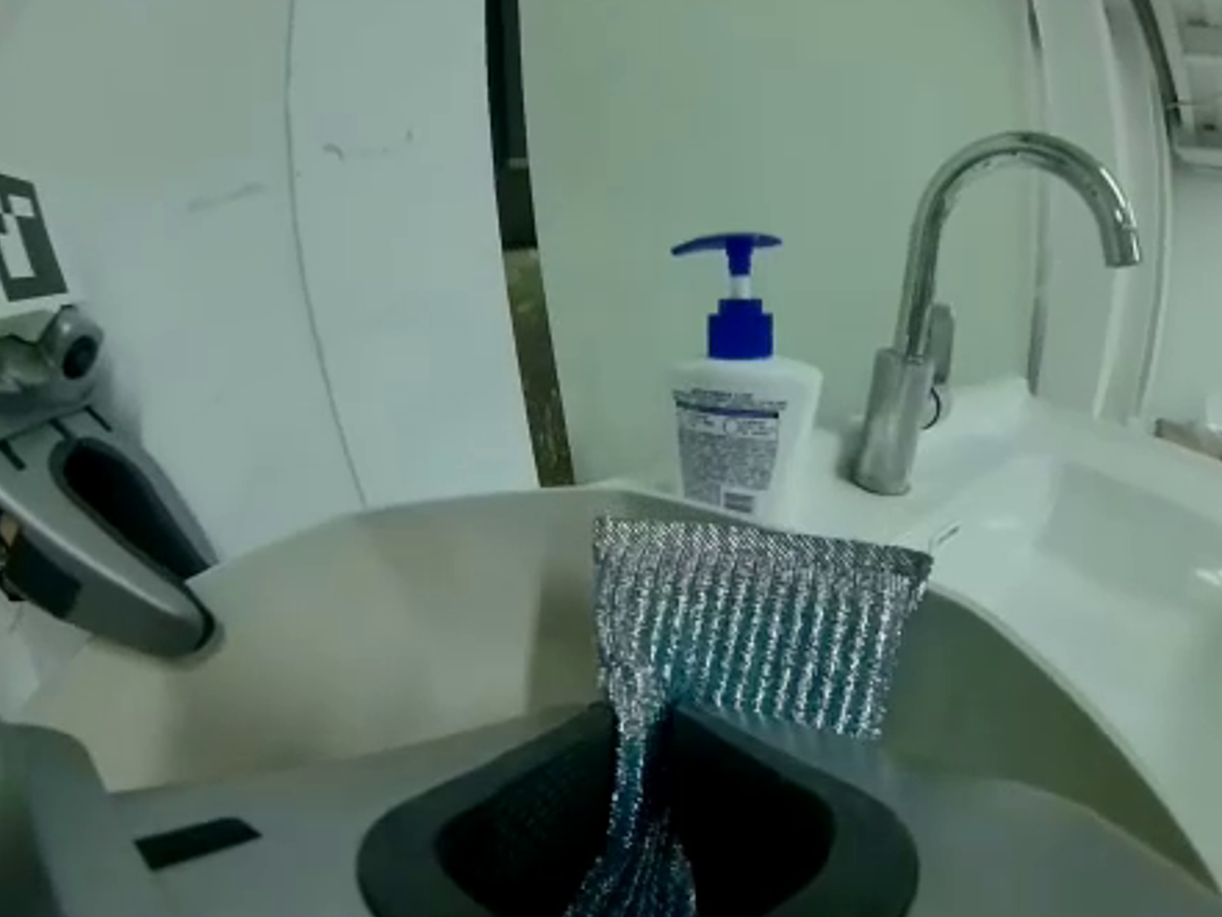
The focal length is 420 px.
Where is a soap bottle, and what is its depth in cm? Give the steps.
Location: (746, 403)
Opposite edges: (671, 376), (818, 379)
Size in the image = √((818 − 671)² + (379 − 376)²) = 147 px
True size ≈ 6.8 cm
Distance from the camera = focal length × true size / size in the image = 420 × 6.8 / 147 = 19.4 cm
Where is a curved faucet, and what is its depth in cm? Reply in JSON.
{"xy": [901, 367], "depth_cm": 27.2}
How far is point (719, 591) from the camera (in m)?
0.106
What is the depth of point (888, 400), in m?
0.287
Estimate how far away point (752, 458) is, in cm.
18.8
